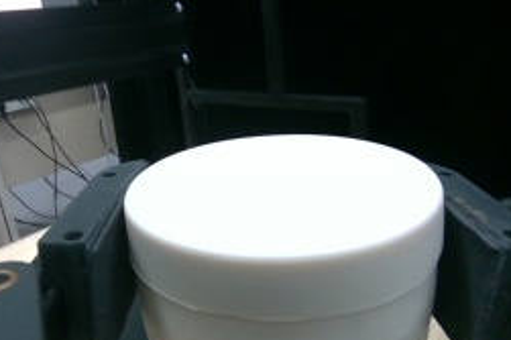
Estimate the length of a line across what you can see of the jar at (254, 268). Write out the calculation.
Physical size ≈ 5.2 cm
Edge pixels: (133, 268), (436, 268)
Size in the image = 436 − 133 = 303 px
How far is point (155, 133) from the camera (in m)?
1.28
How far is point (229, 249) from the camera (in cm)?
6.5
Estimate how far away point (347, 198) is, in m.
0.08
